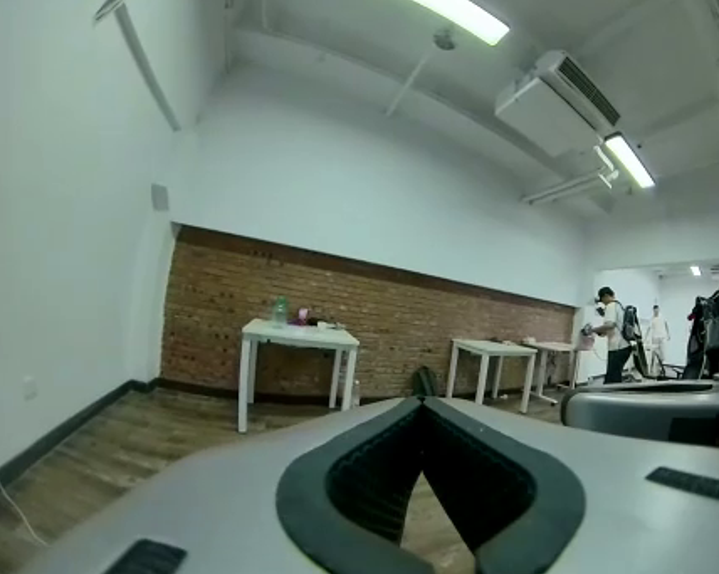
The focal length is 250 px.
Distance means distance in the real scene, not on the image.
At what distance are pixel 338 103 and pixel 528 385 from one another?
3822 mm

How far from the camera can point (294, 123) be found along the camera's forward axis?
2241mm

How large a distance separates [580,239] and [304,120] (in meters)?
4.715

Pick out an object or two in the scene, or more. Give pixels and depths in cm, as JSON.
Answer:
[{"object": "white table", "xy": [298, 338], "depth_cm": 181.1}]

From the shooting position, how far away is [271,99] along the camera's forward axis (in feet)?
7.122

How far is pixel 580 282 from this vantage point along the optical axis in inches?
133.33

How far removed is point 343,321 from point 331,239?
79.2 centimetres

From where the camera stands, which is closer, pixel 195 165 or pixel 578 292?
pixel 195 165

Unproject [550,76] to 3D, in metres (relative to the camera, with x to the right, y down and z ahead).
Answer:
(1.331, -1.601, 1.189)

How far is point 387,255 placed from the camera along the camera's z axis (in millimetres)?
2472

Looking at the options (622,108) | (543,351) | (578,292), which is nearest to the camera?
(622,108)

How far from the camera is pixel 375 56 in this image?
194.9cm

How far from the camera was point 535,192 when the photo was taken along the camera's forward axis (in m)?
3.000

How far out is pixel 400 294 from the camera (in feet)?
8.681

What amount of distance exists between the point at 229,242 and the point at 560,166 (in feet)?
13.396

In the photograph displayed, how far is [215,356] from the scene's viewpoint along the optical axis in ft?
7.262

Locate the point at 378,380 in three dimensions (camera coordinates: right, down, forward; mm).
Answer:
(178, 971, 2575)

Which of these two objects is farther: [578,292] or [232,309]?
[578,292]
